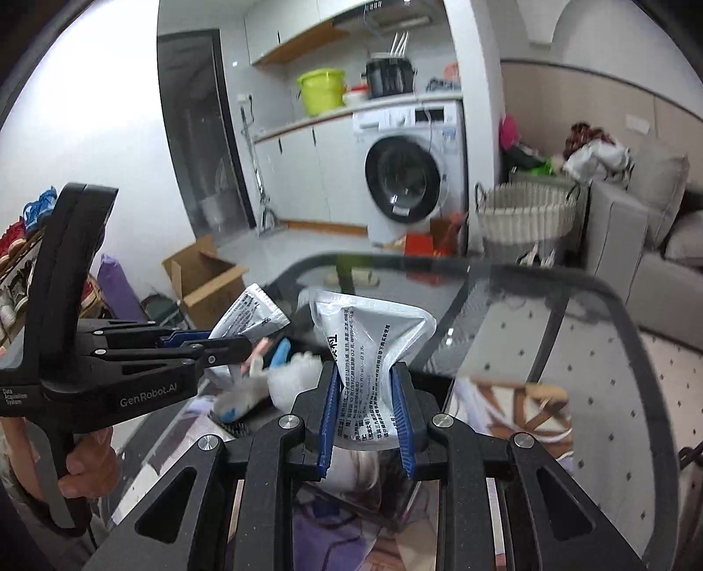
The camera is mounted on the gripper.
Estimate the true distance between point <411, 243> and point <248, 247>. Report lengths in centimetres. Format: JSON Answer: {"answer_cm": 145.2}
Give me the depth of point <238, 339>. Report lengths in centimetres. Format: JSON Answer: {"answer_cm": 17.0}
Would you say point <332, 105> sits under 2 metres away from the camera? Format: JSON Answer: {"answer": true}
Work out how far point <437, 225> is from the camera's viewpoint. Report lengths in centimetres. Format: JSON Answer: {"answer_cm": 127.7}
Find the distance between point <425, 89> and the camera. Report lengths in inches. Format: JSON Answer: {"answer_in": 41.6}
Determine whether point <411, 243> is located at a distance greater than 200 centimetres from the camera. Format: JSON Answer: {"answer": false}
